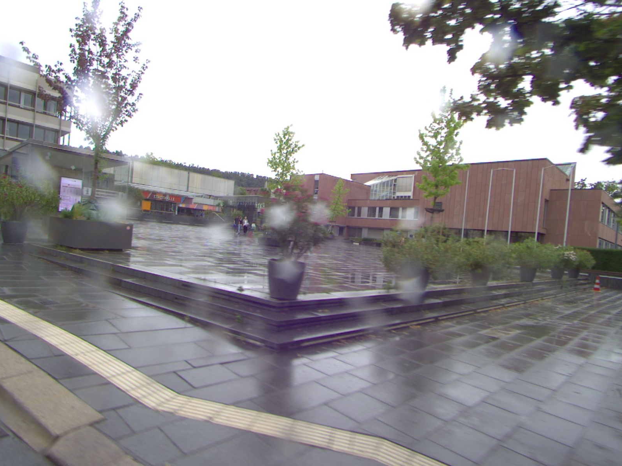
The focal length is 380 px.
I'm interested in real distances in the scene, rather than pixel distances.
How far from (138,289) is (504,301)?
953 centimetres

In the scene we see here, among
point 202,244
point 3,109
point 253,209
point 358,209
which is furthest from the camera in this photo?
point 358,209

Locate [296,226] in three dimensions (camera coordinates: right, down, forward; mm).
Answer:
(-219, -84, 5755)

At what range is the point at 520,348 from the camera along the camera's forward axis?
611 centimetres

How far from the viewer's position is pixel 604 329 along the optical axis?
860 cm

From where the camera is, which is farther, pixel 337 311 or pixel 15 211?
pixel 15 211

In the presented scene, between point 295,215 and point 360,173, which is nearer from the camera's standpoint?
point 295,215

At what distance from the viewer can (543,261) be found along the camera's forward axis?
1479cm

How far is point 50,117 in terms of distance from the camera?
4359 cm

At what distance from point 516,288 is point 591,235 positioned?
28240mm

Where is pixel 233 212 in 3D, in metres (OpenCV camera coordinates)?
(-10.70, -2.67, 52.49)

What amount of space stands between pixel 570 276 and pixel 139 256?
2292 centimetres

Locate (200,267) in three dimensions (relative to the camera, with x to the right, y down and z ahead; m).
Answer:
(-2.56, 0.78, 8.86)

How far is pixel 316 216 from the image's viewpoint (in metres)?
5.58

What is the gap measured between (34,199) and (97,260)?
3.11 metres

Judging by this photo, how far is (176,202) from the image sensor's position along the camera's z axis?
2924 inches

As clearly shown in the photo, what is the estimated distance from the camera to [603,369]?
546cm

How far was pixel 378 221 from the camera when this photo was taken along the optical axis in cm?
5904

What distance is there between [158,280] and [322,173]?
174ft

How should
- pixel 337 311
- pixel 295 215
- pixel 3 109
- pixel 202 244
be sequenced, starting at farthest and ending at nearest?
pixel 3 109 → pixel 202 244 → pixel 337 311 → pixel 295 215

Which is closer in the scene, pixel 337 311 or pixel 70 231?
pixel 337 311

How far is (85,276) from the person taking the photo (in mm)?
7677

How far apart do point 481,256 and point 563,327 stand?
12.7ft
